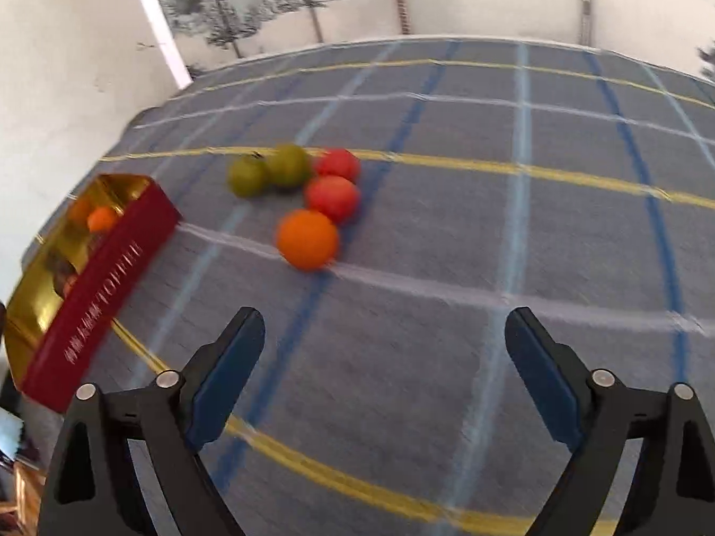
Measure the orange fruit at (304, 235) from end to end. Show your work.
Actual span ≈ 3.7 cm
Endpoints: (286, 215), (328, 263)
Apparent span = √((328 - 286)² + (263 - 215)²) = 64 px
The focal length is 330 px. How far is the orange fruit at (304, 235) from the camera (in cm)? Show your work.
Distance from the camera = focal length · actual span / apparent span = 330 · 3.7 / 64 = 19.1 cm
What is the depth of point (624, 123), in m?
0.245
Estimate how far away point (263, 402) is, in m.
0.140
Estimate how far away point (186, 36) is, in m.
1.314
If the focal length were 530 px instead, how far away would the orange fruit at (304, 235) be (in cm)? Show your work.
Distance from the camera = focal length · actual span / apparent span = 530 · 3.7 / 64 = 30.6 cm
